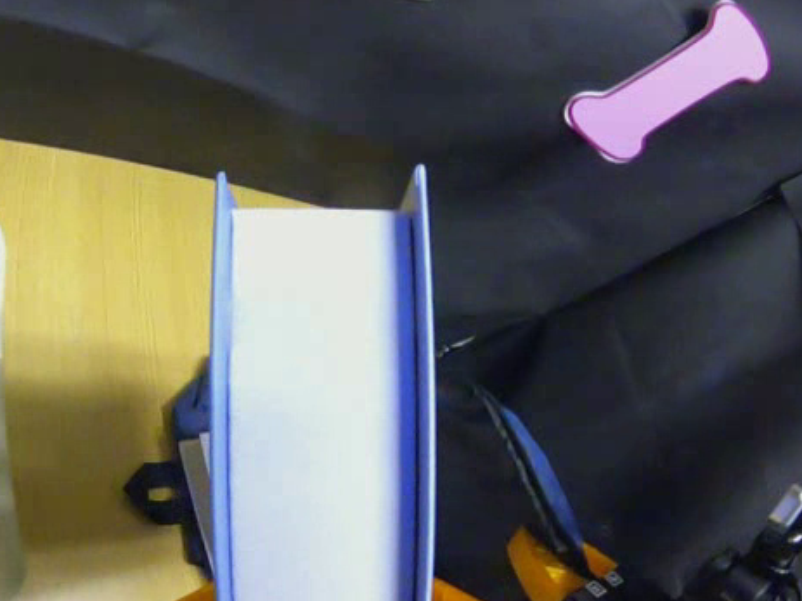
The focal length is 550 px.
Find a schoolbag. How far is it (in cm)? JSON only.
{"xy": [174, 465], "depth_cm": 45.6}
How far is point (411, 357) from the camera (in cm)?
10.6
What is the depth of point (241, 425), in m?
0.103
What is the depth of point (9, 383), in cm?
38.3
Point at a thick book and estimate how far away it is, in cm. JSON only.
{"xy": [323, 499], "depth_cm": 10.1}
